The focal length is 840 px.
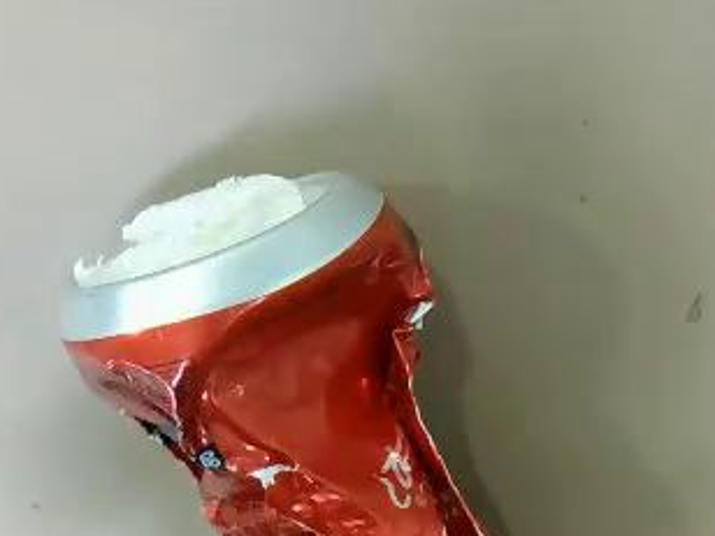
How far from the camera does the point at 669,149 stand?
0.467ft

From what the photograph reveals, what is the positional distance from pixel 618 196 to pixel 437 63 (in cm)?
3.9

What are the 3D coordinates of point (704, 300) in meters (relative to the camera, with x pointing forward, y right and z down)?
(0.149, 0.065, 0.005)

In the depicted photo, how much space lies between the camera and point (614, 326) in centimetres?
15.1

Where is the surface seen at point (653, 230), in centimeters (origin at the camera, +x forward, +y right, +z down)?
(14.6, 5.3, -0.8)

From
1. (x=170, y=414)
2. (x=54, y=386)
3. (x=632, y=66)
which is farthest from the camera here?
(x=54, y=386)

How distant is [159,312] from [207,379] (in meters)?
0.011

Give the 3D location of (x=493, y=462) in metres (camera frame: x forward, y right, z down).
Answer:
(0.160, 0.027, 0.038)

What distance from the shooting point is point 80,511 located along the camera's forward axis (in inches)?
6.68

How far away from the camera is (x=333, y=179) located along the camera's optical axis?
0.122 metres

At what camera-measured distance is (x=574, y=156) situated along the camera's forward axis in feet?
0.472

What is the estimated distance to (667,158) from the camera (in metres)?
0.143

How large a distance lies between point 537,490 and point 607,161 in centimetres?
6.6

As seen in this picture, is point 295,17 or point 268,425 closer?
point 268,425

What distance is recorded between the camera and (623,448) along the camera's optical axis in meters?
0.158

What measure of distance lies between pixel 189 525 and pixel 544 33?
120 mm

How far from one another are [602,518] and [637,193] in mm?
67

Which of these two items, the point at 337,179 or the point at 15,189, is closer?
the point at 337,179

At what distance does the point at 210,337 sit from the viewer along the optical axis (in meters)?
0.107

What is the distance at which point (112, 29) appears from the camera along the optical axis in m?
0.143

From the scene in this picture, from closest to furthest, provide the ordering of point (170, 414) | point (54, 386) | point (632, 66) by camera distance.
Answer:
1. point (170, 414)
2. point (632, 66)
3. point (54, 386)
